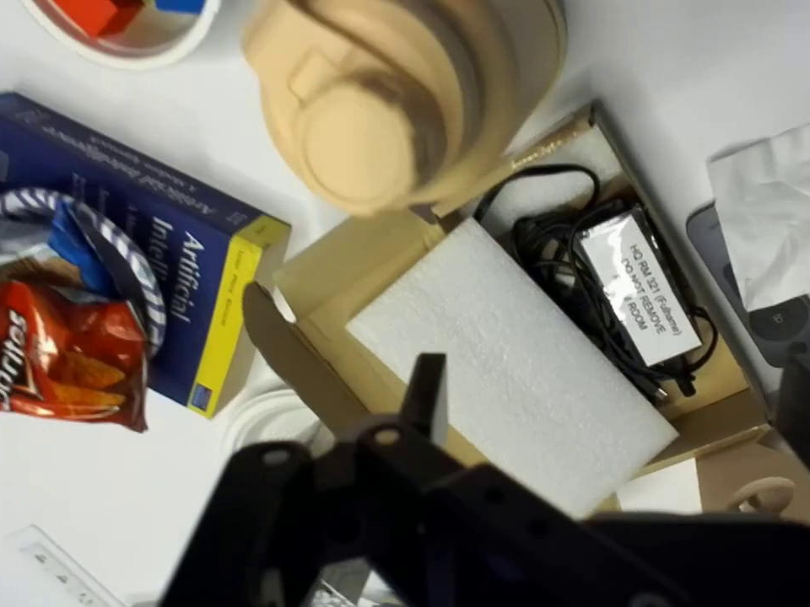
The real-world width of the white foam sheet is close to 0.112 m.
In camera coordinates, the white foam sheet has a depth of 0.439 m.
The estimated depth of the labelled power adapter from the camera is 0.402 m.
